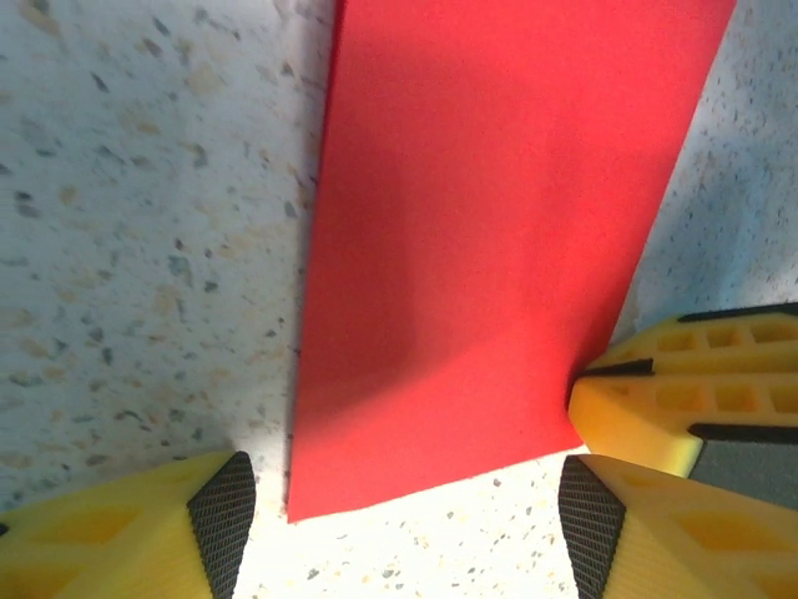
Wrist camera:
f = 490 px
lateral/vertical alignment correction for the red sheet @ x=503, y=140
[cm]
2.1 right and 5.6 up
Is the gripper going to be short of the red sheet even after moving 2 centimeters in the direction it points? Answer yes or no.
Yes
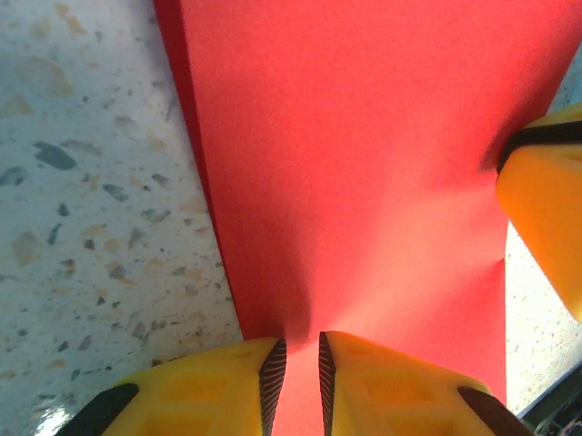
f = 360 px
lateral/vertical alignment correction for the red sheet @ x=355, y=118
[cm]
1.2 right and 5.8 up
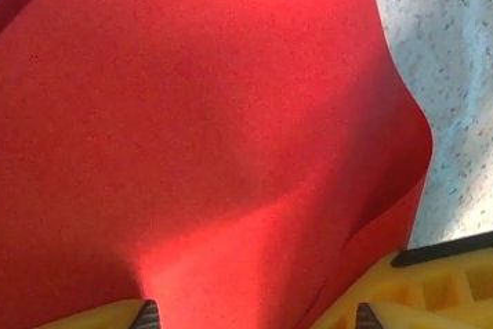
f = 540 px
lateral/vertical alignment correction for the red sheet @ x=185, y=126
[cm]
1.2 left and 3.3 up
